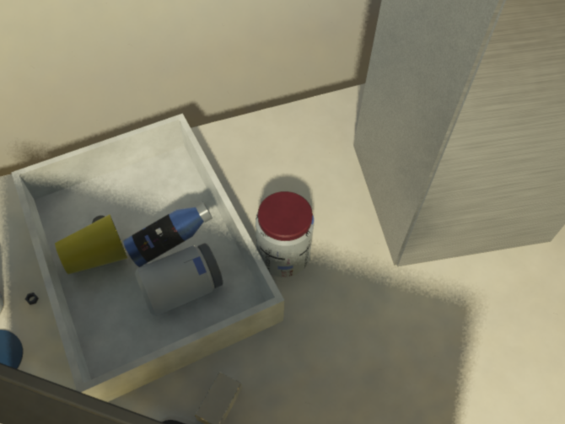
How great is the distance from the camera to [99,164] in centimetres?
98.7

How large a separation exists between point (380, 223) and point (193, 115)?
56.7 centimetres

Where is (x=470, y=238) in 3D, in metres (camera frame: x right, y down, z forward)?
(0.294, 0.041, 0.888)

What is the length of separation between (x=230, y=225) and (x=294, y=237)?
14.9cm

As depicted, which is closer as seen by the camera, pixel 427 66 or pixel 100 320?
pixel 427 66

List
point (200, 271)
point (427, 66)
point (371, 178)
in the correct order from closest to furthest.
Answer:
point (427, 66) < point (200, 271) < point (371, 178)

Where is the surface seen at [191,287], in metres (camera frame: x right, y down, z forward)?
(-0.133, 0.111, 0.828)

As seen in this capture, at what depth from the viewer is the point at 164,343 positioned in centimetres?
84.1

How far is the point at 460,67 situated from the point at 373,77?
300 mm

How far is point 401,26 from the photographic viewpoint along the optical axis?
74.1cm

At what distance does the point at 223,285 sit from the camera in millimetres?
896

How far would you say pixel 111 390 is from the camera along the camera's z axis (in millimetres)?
770

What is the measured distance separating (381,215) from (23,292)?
592 mm

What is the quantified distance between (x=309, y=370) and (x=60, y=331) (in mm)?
356

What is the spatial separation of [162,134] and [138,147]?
48 millimetres

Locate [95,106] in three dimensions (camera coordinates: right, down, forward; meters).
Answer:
(-0.395, -0.223, 1.190)

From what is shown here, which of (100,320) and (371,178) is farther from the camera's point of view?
(371,178)

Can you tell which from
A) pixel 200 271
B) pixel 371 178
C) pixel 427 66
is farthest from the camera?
pixel 371 178

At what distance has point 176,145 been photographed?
1041 millimetres

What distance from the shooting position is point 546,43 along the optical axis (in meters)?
0.560

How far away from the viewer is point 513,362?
0.841m

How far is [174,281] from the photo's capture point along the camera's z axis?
0.818 m
